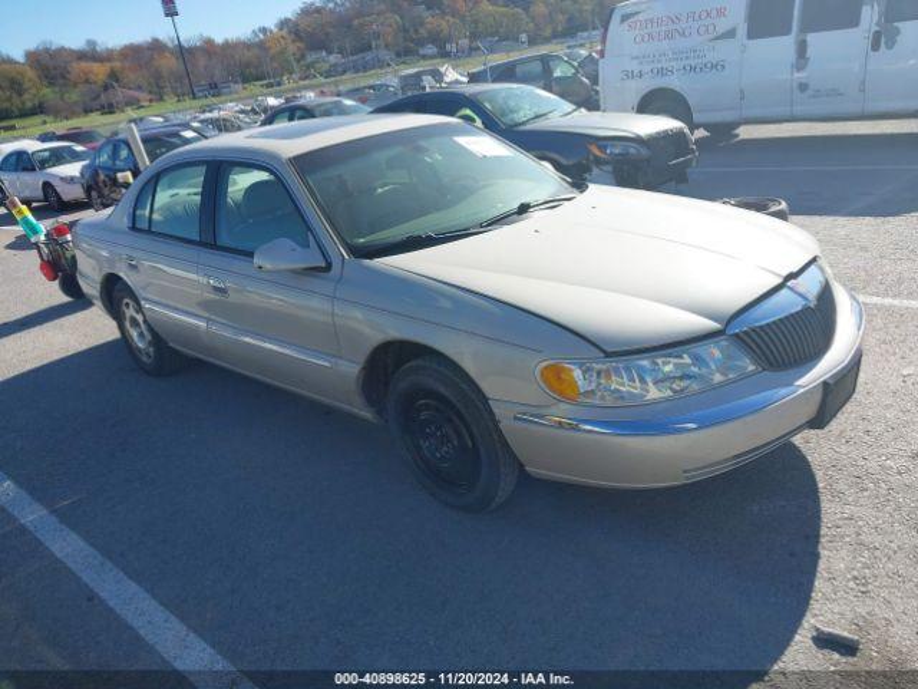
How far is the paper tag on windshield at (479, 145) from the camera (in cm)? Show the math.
Opposite edges: (459, 144), (511, 151)
True span ≈ 31.1 cm
Span in pixels = √((511 - 459)² + (151 - 144)²) = 52 px
Focal length ≈ 760 px
Depth = focal length × true span / span in pixels = 760 × 31.1 / 52 = 454.5 cm
